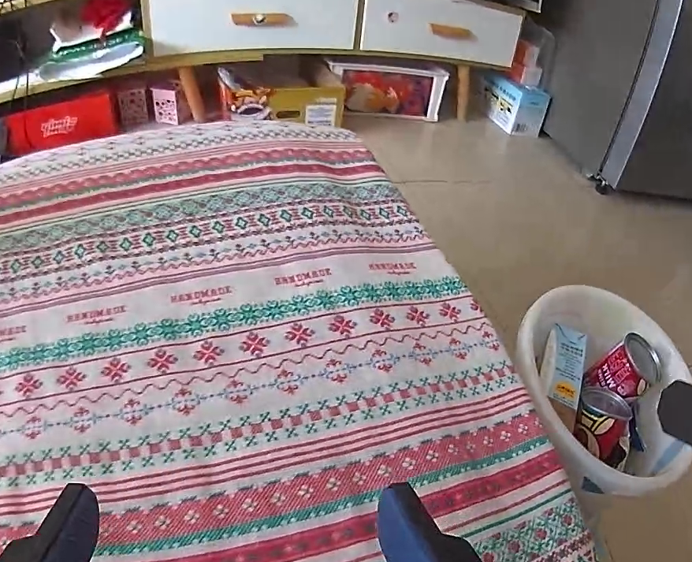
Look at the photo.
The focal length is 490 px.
1. Please report the distance between the lens and the spot at (519, 131).
142 cm.
2. Distance, the spot at (585, 240) to the spot at (464, 5)?
65 cm.
3. So how far is the spot at (251, 42) from the spot at (16, 418)?
101 cm.
4. Work out which of the spot at (113, 143) and the spot at (309, 530) is closer to the camera.
The spot at (309, 530).
5. Is the spot at (16, 418) at less than 10 cm from the camera?
No.
6. Say how far the spot at (309, 530) is from the spot at (113, 143).
41 cm.
